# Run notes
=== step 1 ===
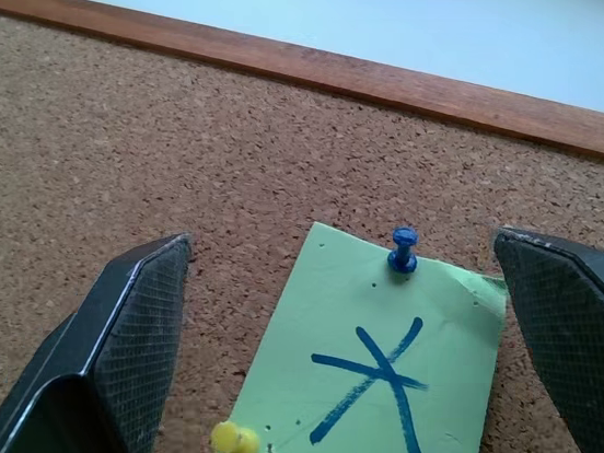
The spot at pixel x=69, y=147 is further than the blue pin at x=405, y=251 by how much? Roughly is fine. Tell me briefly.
Roughly 0.03 m.
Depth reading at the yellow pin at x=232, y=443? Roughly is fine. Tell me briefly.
Roughly 0.08 m.
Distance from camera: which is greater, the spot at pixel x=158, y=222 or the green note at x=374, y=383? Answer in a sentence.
The spot at pixel x=158, y=222 is farther.
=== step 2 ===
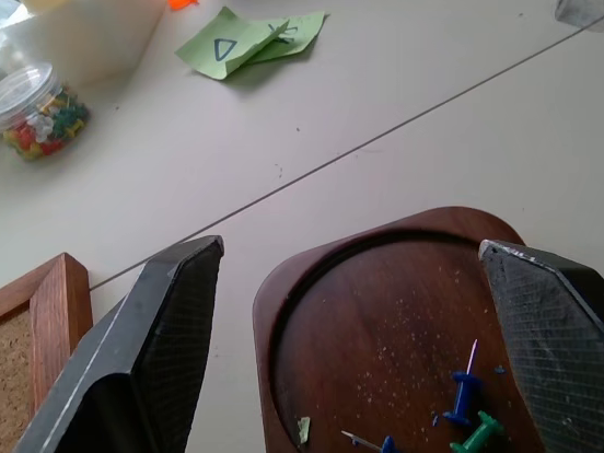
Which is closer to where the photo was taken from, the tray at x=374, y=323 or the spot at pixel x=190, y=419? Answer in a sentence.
The spot at pixel x=190, y=419 is the nearer one.
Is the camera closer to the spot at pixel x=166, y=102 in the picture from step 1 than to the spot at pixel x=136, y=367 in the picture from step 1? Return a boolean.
false
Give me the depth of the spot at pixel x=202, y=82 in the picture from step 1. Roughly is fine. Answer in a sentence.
It's 0.16 m away.
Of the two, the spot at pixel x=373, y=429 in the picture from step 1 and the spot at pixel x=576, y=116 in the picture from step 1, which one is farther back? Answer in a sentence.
The spot at pixel x=576, y=116 in the picture from step 1 is more distant.
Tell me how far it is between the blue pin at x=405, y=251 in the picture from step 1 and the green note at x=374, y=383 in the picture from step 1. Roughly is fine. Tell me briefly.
About 0.03 m.
